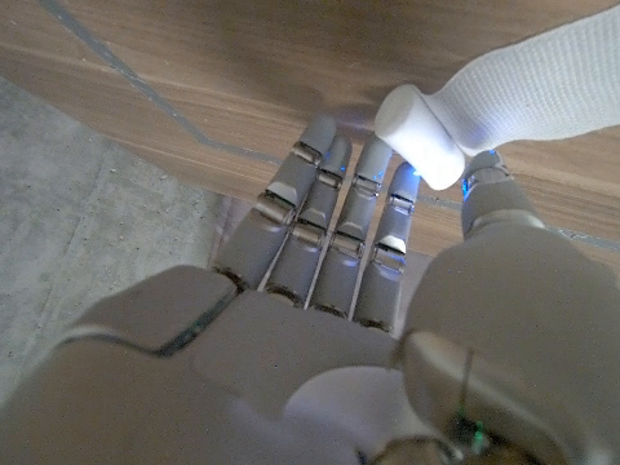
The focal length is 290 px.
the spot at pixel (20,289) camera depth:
0.409 meters
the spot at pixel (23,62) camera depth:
0.277 meters
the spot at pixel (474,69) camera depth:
0.102 meters
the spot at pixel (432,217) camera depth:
0.278 meters
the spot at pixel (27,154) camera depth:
0.382 meters
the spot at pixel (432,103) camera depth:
0.126 meters
